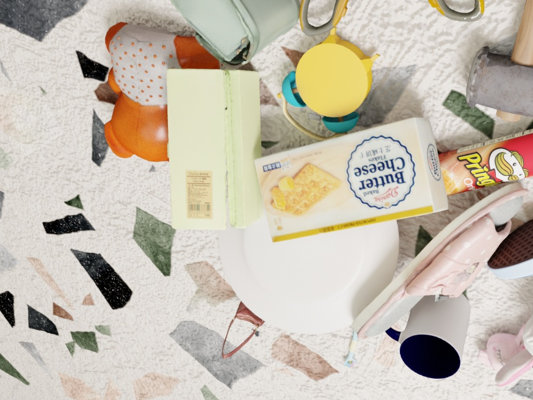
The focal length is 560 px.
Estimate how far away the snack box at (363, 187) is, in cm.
64.0
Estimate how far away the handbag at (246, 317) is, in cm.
84.8
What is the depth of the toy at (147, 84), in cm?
70.4
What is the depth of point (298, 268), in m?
0.707
